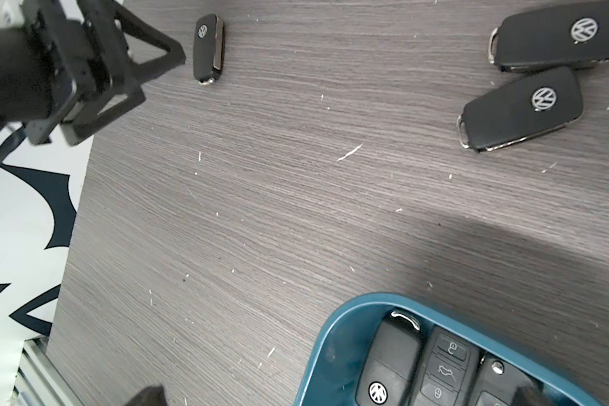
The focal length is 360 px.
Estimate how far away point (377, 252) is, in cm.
27.2
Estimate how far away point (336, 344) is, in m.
0.216
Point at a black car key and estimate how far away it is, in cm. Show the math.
Pixel: (535, 103)
Edges: (510, 83), (527, 139)
Span in the image = sqrt((527 - 510)**2 + (139 - 83)**2) = 59 px
Physical span ~ 3.4 cm
Depth = focal length * physical span / span in the image = 360 * 3.4 / 59 = 20.7 cm
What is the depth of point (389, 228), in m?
0.268
